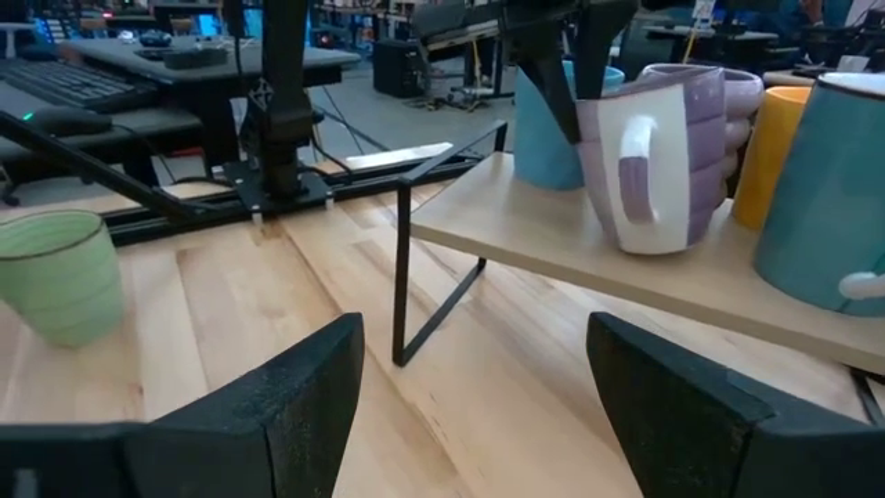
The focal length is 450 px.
In the horizontal range covered by the green mug at (60,267) and the white handle at (862,285), is the white handle at (862,285) at the right or left end?
A: left B: right
B
If a vertical crop line were drawn between the green mug at (60,267) and the white handle at (862,285), which side, left or right, should you keep to retain the white handle at (862,285)?
A: right B: left
A
If the camera may only move in a straight line, which of the white handle at (862,285) or the green mug at (60,267) is the longer trip to bump?
A: the green mug B: the white handle
A
For the white handle at (862,285) and the green mug at (60,267) to be equally far from the camera by moving only the white handle at (862,285), should the white handle at (862,285) go toward the camera or away from the camera?
A: toward the camera B: away from the camera
B
Which gripper side, right or left, should face the blue mug at (819,260) for a sideways push, as the camera sees it?
A: left B: right
B
